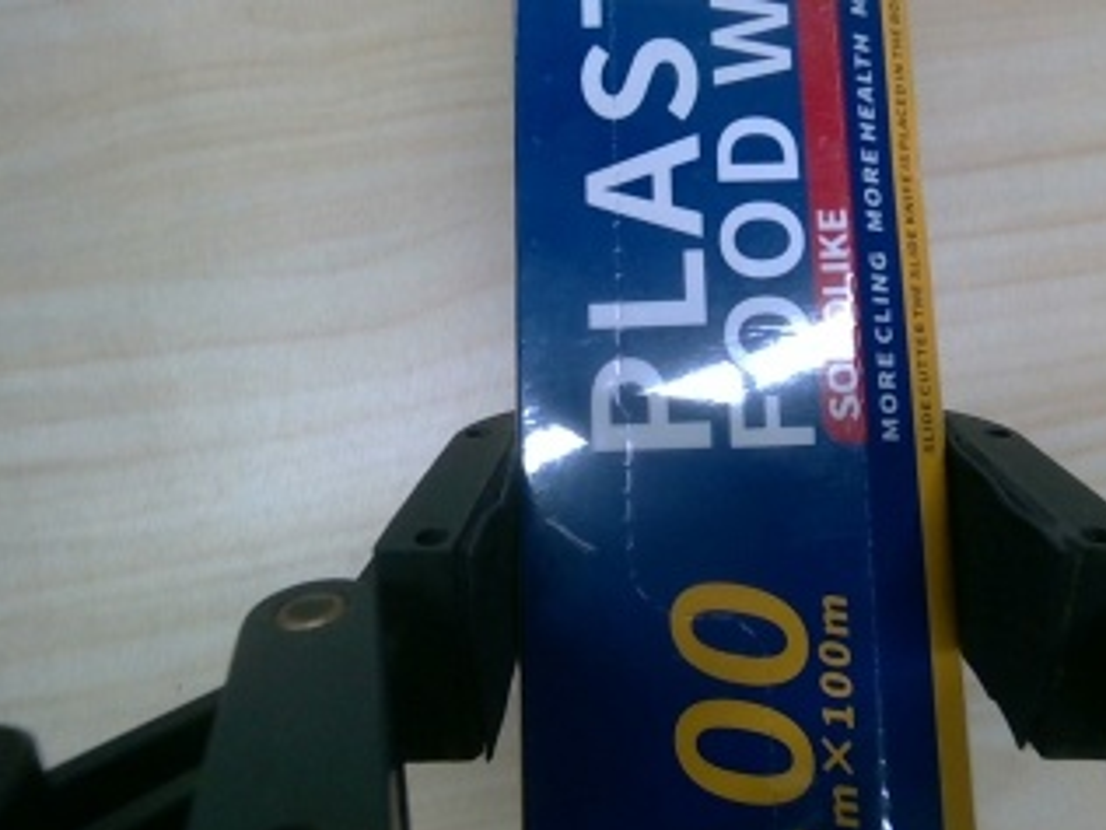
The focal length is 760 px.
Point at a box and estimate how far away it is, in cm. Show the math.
Position in the image: (743, 677)
Opposite edges: (523, 421), (940, 417)
Span in pixels = sqrt((940 - 523)^2 + (421 - 417)^2) = 417 px
Real span: about 4.4 cm
Distance = focal length * real span / span in pixels = 760 * 4.4 / 417 = 8.0 cm
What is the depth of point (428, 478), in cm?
8.0
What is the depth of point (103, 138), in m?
0.13
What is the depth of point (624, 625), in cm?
7.6
